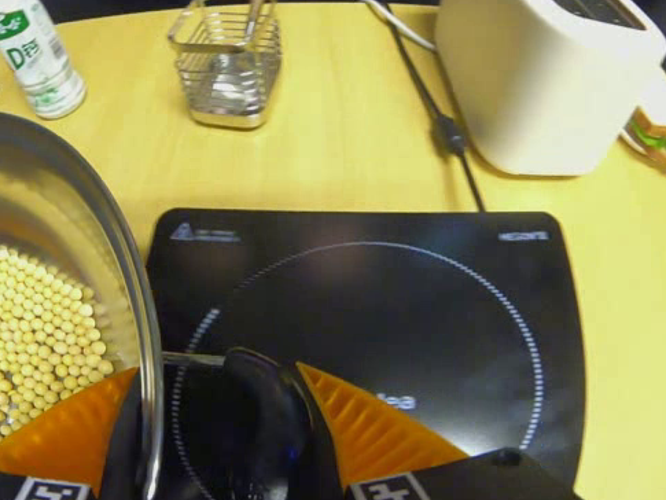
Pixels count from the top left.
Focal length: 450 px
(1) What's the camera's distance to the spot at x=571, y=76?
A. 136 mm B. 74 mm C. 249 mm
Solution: C
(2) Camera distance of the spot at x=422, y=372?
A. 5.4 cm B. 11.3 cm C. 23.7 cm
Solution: C
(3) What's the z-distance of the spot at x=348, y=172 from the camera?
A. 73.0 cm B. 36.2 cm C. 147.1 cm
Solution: B
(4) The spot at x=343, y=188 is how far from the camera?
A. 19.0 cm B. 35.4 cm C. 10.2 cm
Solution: B
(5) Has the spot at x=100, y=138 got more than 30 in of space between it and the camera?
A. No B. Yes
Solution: A
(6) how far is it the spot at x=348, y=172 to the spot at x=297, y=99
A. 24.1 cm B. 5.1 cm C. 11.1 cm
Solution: C
